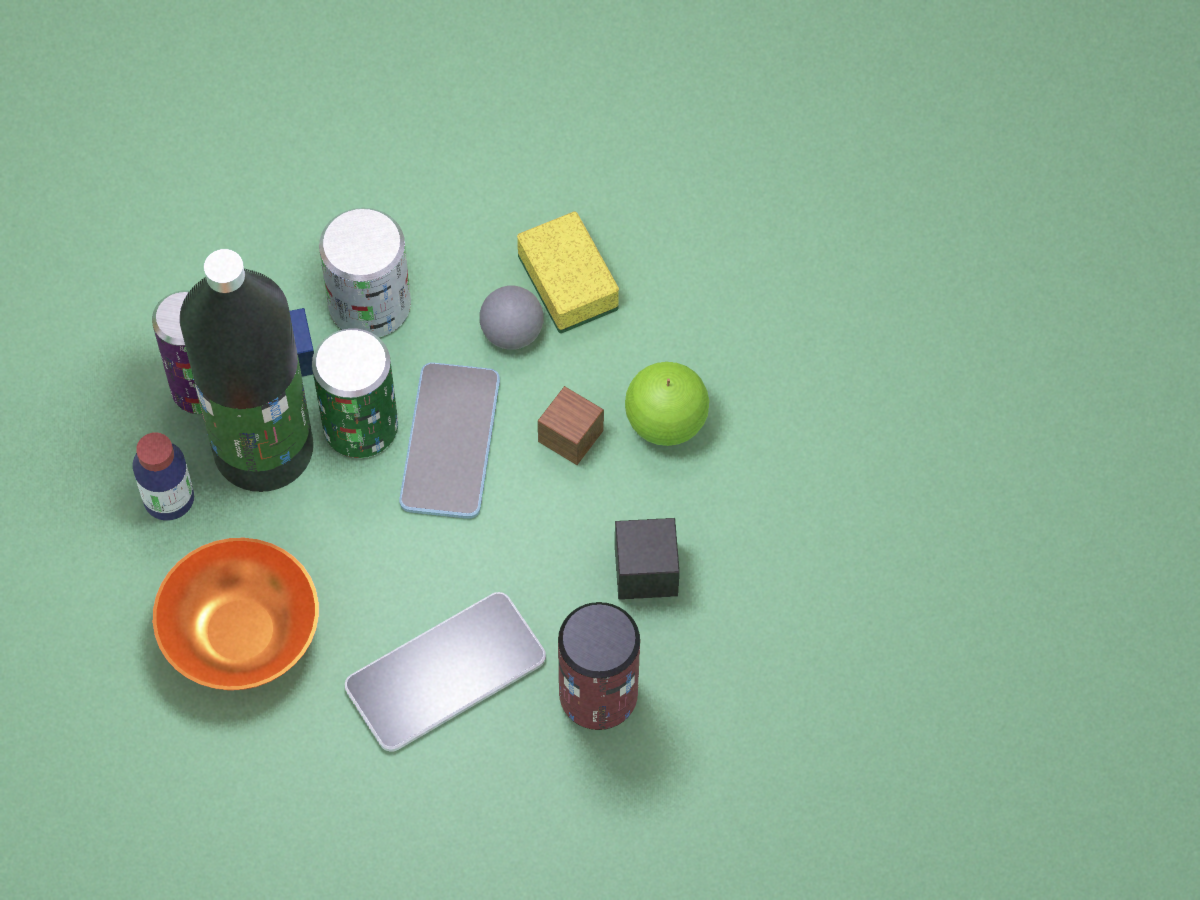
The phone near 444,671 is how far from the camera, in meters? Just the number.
2.42
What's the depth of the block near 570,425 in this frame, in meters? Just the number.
2.48
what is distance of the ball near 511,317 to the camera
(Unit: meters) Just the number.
2.52
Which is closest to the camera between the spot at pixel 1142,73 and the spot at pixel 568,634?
spot at pixel 568,634
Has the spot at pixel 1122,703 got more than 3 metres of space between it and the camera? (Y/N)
N
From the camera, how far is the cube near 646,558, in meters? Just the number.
2.42
